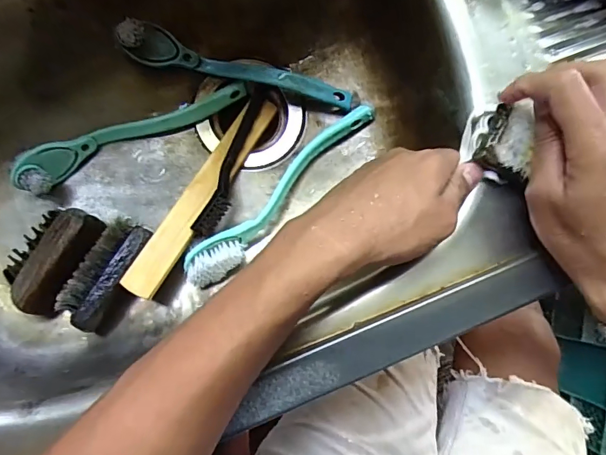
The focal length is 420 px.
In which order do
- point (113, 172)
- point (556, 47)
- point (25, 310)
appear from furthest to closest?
point (113, 172)
point (25, 310)
point (556, 47)

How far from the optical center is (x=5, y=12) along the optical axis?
38.8cm

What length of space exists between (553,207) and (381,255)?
11.3cm

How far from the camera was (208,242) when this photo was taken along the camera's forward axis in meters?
0.387

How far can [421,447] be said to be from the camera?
426 mm

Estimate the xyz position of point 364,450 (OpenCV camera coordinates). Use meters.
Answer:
(0.057, 0.208, 0.393)

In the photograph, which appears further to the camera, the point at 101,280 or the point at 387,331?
the point at 101,280

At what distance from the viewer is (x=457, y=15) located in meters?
0.324

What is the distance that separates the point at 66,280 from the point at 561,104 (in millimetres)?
396

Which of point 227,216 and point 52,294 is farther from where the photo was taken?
point 227,216

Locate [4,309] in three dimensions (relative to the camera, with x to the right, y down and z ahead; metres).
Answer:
(-0.257, 0.071, 0.363)

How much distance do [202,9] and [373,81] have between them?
0.186 m

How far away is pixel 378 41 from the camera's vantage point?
399 mm

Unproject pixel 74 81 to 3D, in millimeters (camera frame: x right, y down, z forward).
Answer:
(-225, -144, 417)

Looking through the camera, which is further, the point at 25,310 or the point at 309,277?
the point at 25,310

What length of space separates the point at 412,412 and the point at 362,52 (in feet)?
1.201

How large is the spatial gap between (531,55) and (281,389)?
306 mm

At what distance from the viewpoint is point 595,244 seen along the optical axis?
255 mm

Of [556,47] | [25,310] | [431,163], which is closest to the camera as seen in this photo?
[431,163]

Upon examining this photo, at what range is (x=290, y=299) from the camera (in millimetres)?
228

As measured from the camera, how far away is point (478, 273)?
0.308 meters

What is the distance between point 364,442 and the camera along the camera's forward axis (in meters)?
0.397

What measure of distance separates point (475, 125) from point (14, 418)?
0.379 metres
